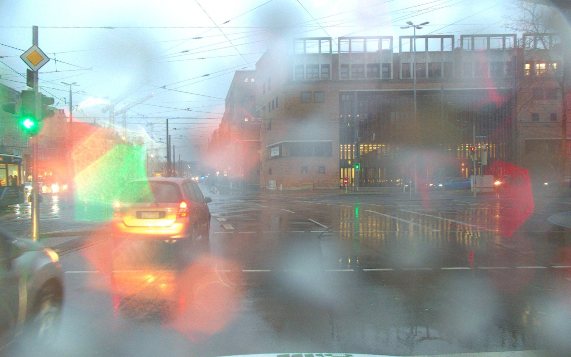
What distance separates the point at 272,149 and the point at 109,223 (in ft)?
218

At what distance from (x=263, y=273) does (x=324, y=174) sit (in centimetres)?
5905

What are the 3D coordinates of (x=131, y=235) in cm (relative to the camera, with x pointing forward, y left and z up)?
(920, 304, -109)

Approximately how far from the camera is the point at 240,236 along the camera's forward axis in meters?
9.44

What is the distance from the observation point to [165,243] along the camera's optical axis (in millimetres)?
9369

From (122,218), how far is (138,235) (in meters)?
0.47

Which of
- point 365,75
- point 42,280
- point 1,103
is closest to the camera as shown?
point 42,280

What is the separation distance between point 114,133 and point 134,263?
7.83ft

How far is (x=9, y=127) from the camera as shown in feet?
33.1

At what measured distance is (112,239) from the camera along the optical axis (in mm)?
9277

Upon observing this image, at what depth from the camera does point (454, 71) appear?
66.0m

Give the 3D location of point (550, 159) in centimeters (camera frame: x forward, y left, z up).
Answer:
(6520, -3531, 206)

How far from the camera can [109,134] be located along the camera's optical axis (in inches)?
432

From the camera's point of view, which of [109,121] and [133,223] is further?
[109,121]

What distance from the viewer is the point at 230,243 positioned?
9668mm

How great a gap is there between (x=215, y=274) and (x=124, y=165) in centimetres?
305

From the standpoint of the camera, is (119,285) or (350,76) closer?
(119,285)

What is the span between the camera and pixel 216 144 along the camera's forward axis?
961 cm

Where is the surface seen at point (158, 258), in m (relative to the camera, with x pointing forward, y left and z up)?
(9.29, 2.55, -1.52)

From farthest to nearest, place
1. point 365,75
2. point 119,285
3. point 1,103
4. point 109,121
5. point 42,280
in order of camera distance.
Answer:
point 365,75, point 109,121, point 1,103, point 119,285, point 42,280

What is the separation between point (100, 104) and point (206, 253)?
13.7ft

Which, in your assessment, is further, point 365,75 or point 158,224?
point 365,75

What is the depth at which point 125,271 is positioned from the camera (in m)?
9.16
